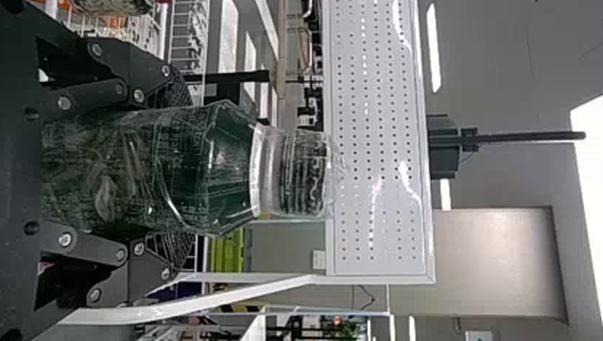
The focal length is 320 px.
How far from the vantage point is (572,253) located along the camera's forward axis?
1870 millimetres

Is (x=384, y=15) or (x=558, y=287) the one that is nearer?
(x=384, y=15)

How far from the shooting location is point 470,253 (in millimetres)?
2072

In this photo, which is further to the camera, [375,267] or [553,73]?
[553,73]

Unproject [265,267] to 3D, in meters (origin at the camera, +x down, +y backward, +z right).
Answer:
(0.674, -2.223, -0.249)

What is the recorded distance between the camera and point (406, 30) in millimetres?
628

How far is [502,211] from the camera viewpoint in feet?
6.883

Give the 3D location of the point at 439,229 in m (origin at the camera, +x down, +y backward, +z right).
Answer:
(0.396, -2.127, 0.937)

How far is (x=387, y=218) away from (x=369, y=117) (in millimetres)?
190

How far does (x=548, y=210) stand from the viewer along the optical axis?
2063mm

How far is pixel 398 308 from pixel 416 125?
1834 millimetres

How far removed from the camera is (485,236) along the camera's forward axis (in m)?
2.079

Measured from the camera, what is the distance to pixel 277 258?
7.282 ft

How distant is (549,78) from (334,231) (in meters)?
2.305

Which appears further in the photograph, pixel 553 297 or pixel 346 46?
pixel 553 297

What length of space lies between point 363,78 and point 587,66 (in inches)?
75.45

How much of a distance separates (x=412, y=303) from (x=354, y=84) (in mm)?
1889

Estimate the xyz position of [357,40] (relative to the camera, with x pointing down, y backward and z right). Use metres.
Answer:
(-0.261, -0.632, 0.113)

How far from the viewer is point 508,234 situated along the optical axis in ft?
6.761

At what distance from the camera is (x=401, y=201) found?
560 millimetres

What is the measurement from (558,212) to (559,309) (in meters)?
0.601
